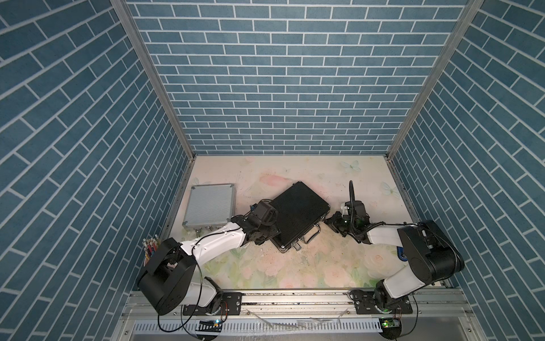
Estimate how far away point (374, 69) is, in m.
0.891
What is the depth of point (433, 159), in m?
0.920
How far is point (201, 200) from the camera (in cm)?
97.0
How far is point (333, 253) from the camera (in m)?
0.877
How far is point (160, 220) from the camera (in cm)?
96.3
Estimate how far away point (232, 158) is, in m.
1.225
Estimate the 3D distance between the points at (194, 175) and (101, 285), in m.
0.604
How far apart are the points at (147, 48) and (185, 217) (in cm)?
69.8
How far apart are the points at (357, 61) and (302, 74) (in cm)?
23.3
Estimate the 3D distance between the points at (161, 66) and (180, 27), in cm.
19.2
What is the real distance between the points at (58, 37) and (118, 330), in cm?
88.9
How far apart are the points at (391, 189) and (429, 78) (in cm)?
53.3
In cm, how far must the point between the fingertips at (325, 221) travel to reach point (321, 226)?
2.7
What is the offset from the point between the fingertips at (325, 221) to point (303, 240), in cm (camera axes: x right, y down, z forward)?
-10.6, 6.5, -7.3
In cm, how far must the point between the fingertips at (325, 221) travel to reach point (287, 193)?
21.5
